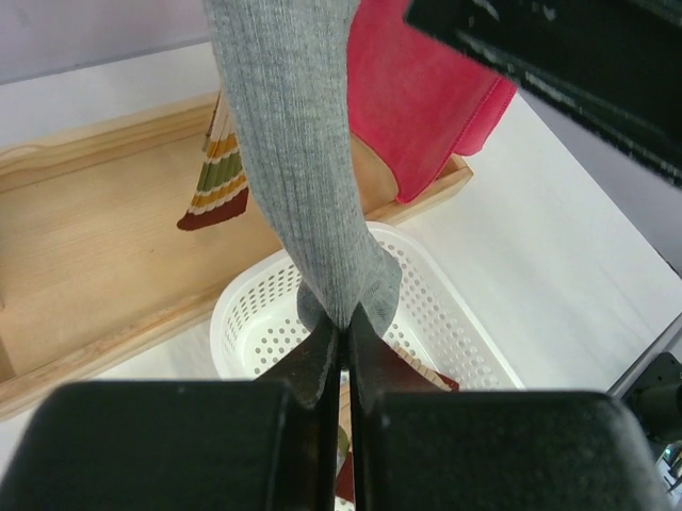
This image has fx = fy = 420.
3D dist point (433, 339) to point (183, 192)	0.334 m.
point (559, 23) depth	0.090 m.
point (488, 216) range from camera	0.604 m.
